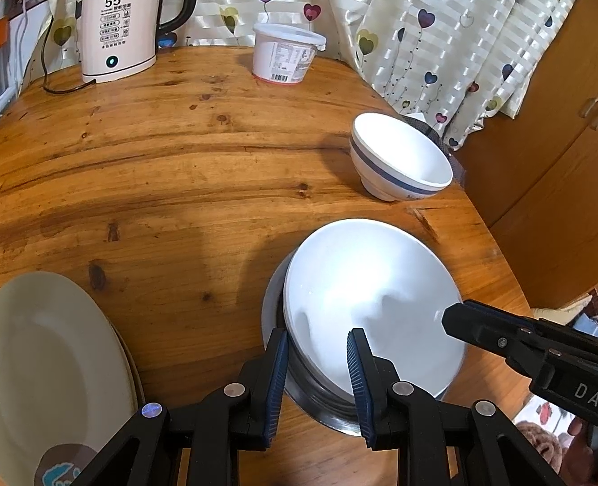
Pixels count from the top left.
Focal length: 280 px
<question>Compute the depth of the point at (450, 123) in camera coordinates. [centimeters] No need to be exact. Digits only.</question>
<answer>83</answer>
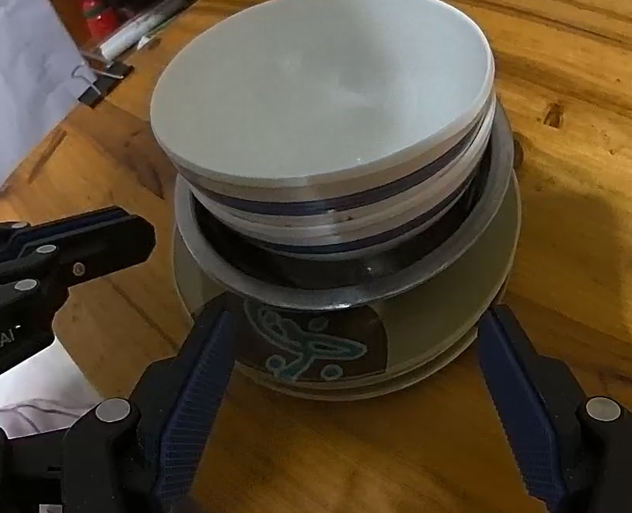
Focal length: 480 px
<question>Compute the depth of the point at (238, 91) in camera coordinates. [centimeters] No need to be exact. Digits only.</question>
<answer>17</answer>
